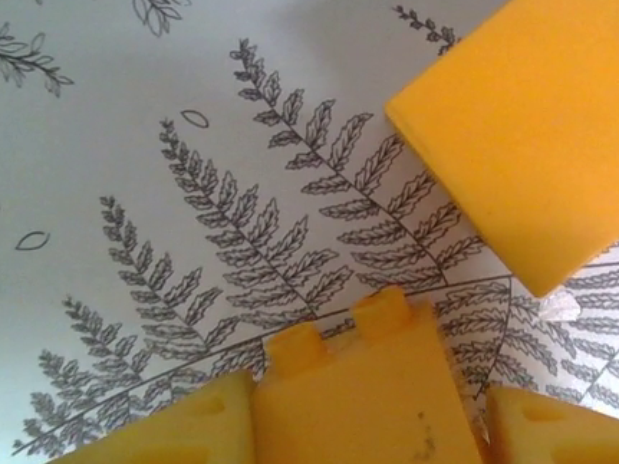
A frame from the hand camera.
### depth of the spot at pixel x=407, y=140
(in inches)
Around 2.7 in.

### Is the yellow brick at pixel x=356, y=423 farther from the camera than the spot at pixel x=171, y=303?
no

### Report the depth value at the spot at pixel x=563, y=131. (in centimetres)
Its depth is about 6.4 cm.

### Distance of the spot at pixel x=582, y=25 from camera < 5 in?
yes

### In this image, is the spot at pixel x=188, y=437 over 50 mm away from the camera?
yes

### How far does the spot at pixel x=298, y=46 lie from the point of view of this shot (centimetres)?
9.8 cm from the camera.

